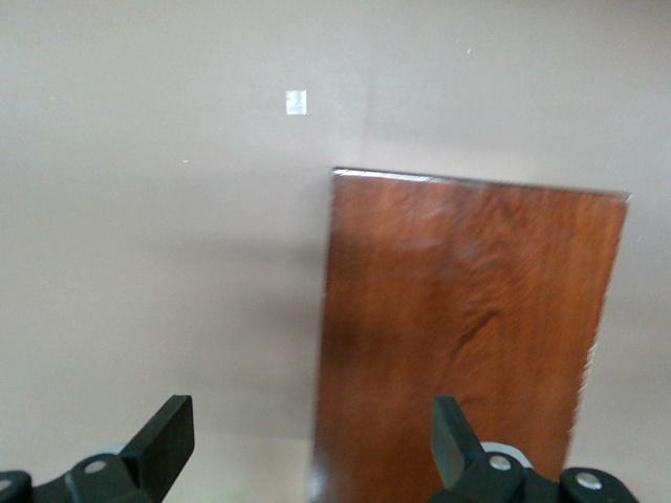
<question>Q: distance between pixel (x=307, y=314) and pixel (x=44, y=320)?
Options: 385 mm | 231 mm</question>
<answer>385 mm</answer>
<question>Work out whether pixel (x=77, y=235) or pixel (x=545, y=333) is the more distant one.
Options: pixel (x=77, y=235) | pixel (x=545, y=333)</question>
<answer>pixel (x=77, y=235)</answer>
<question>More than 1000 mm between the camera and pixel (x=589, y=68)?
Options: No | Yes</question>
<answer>No</answer>
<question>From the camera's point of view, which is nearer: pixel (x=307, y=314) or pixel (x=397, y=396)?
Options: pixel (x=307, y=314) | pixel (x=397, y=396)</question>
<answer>pixel (x=397, y=396)</answer>
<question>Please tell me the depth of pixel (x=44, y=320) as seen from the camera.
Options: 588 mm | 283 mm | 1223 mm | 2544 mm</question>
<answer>588 mm</answer>
